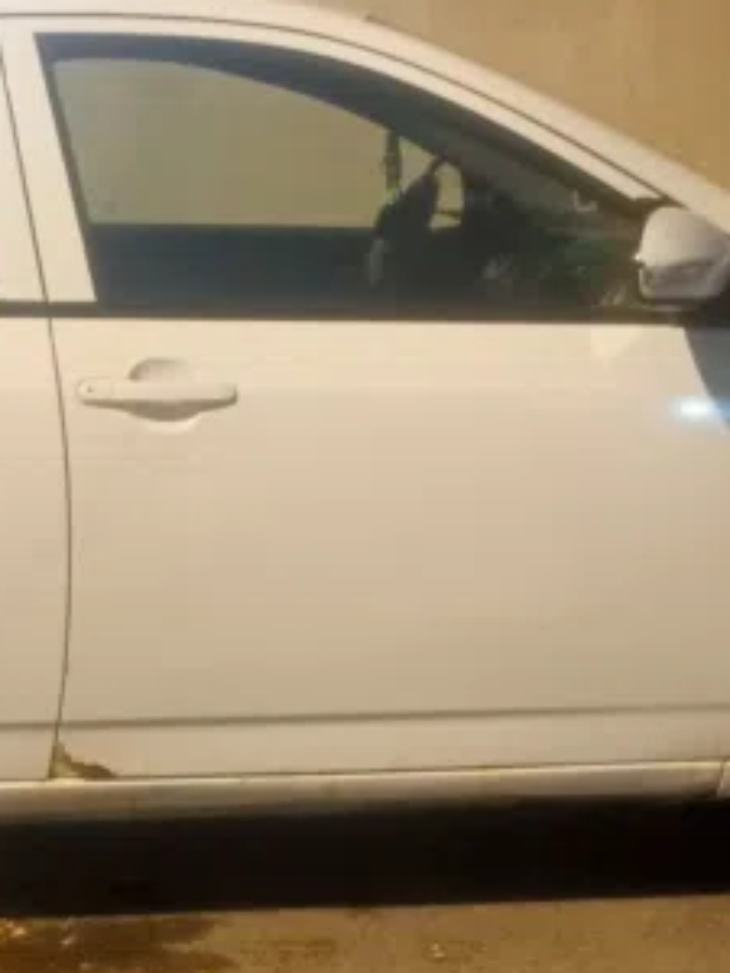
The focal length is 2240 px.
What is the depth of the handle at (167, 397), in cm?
309.5
